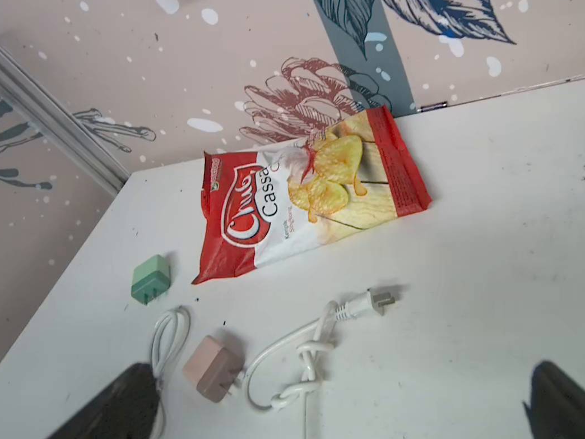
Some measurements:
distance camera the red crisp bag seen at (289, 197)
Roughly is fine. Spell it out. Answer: forty-five centimetres
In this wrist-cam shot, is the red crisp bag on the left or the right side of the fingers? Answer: left
